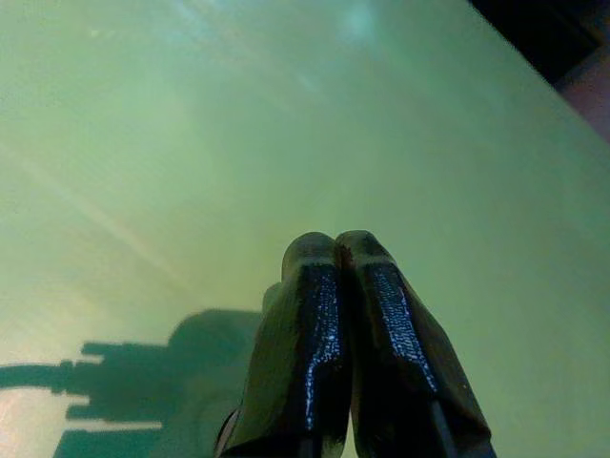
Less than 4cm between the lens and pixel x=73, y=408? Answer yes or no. no
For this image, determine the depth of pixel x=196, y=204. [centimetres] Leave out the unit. 14.7
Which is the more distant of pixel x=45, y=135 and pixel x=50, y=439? pixel x=45, y=135
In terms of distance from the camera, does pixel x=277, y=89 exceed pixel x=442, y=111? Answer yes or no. no
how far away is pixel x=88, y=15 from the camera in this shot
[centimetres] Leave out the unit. 16.4
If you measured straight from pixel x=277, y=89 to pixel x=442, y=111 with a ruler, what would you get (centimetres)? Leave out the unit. 15.2
